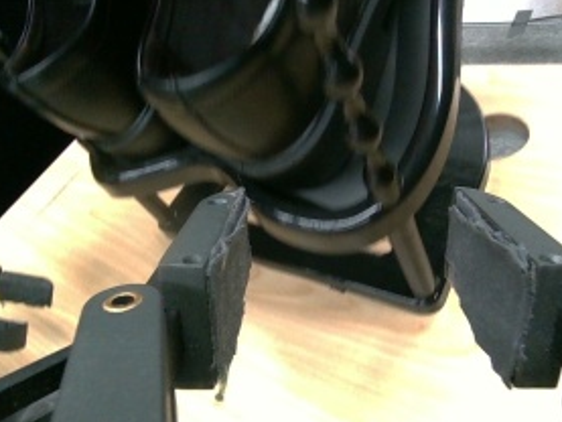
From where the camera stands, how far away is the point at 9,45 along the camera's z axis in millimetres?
291

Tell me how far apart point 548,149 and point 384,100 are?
0.557 feet

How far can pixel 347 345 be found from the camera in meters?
0.28

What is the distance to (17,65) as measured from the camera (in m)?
0.26

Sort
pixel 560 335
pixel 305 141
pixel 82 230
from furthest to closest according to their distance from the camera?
pixel 82 230 → pixel 305 141 → pixel 560 335

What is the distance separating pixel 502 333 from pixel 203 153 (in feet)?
0.75

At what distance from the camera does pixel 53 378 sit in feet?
0.23

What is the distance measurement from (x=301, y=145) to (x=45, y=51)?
17.8cm

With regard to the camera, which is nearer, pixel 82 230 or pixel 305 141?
pixel 305 141

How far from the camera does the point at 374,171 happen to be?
0.19m

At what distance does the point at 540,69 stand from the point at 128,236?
1.329 ft

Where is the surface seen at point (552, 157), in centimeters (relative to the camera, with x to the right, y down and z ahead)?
(19.2, -3.8, 29.5)

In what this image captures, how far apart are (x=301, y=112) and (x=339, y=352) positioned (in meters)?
0.16

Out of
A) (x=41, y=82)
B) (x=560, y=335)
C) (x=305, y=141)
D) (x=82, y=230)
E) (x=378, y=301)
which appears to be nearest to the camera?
(x=560, y=335)

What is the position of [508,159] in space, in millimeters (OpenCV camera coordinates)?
(167, -38, 310)

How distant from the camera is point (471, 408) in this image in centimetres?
22.8

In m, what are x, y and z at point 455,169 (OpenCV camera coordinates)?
(0.127, -0.030, 0.310)

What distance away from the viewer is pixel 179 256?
7.4 centimetres

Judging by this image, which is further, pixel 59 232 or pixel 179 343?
pixel 59 232

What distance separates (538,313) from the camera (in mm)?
69

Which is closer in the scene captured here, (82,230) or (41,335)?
(41,335)

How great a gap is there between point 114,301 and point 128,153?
24.1 cm

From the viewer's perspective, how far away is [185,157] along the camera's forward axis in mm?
287
